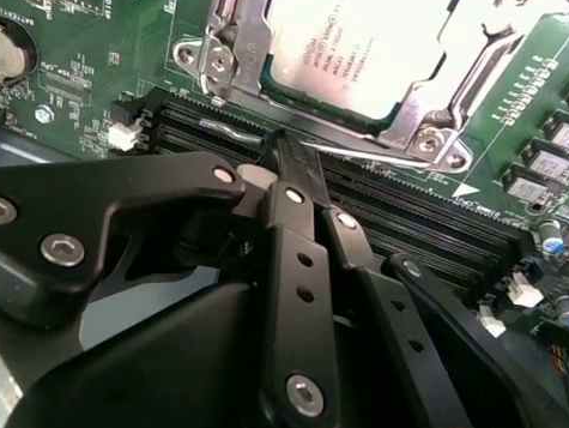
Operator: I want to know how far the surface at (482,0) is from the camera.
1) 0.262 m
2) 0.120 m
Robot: 2)
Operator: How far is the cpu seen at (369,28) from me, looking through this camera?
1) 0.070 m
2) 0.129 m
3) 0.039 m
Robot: 2)
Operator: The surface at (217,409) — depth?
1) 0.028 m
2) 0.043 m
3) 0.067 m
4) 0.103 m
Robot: 3)
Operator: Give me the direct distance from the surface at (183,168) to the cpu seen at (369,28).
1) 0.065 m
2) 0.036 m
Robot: 1)
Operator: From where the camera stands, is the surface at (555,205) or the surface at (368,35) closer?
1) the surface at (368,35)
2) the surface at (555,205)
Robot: 1)
